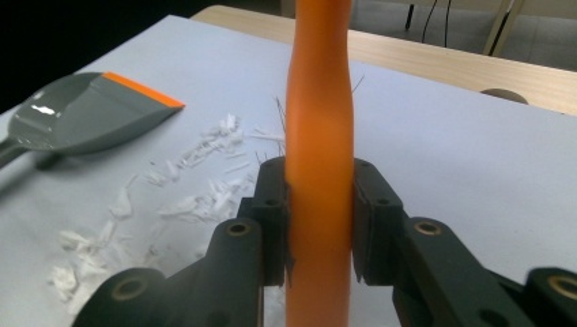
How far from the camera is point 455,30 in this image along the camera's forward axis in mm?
1320

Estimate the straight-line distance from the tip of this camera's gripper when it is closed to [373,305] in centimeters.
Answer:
12.6

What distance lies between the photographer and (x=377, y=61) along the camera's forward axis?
1.282 feet

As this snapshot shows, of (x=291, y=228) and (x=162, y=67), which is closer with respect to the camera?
(x=291, y=228)

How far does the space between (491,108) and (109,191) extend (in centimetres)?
38.1

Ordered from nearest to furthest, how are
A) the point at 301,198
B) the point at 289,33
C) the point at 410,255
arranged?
1. the point at 410,255
2. the point at 301,198
3. the point at 289,33

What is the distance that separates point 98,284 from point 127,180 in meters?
0.102

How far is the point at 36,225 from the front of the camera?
27.6 centimetres

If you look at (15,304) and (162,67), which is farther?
(162,67)

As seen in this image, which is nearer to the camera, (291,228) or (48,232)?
(291,228)

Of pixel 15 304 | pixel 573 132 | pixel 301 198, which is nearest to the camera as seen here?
pixel 301 198

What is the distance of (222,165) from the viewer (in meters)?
0.289

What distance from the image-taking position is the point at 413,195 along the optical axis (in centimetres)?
23.7

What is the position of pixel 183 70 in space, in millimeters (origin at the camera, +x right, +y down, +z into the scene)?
(-147, -130, 414)

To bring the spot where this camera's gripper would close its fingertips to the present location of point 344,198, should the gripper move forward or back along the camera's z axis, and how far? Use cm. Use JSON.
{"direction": "back", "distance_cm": 2.5}

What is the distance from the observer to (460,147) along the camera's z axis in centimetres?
25.9

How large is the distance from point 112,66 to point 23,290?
342 millimetres

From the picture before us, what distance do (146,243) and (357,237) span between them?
21.8 cm

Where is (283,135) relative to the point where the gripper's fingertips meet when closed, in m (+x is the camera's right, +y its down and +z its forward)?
(-0.013, -0.034, 0.189)

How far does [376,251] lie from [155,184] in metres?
0.259

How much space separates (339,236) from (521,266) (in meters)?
0.180

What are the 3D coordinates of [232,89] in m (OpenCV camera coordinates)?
(-0.070, -0.092, 0.367)

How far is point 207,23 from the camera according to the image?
49.4cm

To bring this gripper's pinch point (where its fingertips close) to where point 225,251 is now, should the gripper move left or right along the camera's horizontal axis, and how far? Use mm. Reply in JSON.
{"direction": "left", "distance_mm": 22}

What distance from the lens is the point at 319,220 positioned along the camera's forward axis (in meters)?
0.086

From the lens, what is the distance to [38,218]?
0.921 feet

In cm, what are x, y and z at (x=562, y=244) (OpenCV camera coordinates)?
(18.4, 5.5, 19.7)
